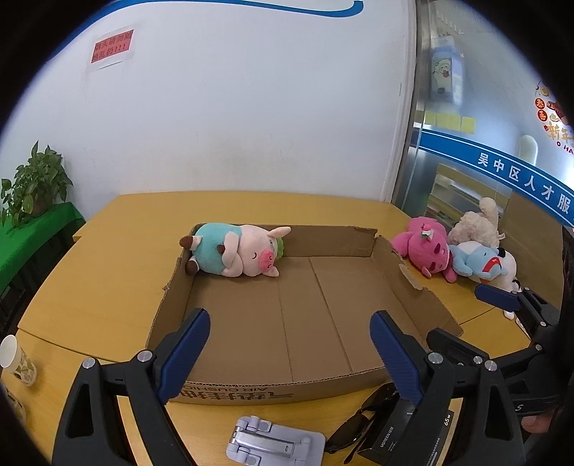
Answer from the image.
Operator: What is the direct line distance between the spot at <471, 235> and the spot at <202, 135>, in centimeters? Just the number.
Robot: 97.8
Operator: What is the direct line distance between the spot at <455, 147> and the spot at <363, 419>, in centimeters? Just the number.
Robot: 95.7
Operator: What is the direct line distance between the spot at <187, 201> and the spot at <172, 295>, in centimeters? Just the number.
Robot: 53.9
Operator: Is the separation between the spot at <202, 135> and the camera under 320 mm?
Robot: no
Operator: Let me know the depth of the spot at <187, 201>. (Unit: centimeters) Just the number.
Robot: 72.1
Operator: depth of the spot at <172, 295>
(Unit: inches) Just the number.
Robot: 10.9
